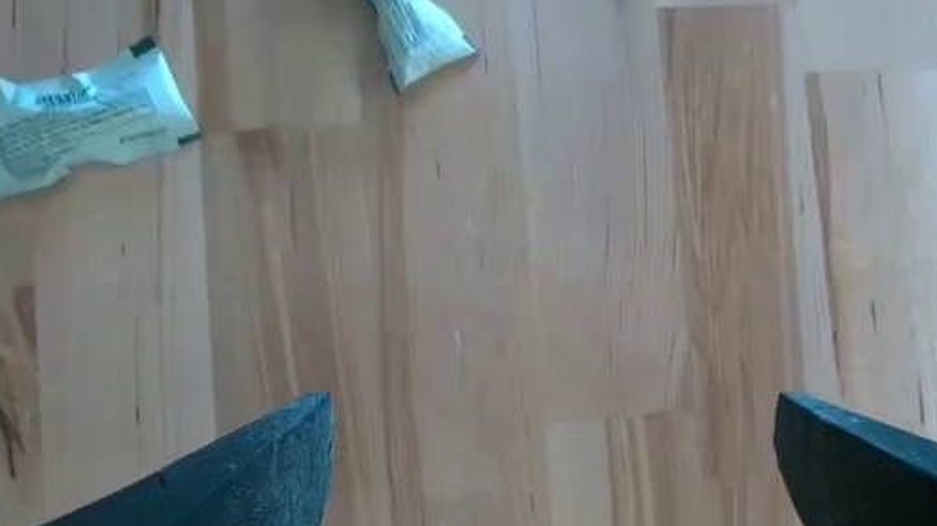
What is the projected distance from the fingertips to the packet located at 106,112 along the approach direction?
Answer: 6.9 cm.
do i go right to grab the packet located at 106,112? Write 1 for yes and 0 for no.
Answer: 0
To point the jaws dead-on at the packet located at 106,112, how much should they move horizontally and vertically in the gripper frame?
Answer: 11.3 cm to the left / 4.9 cm up.
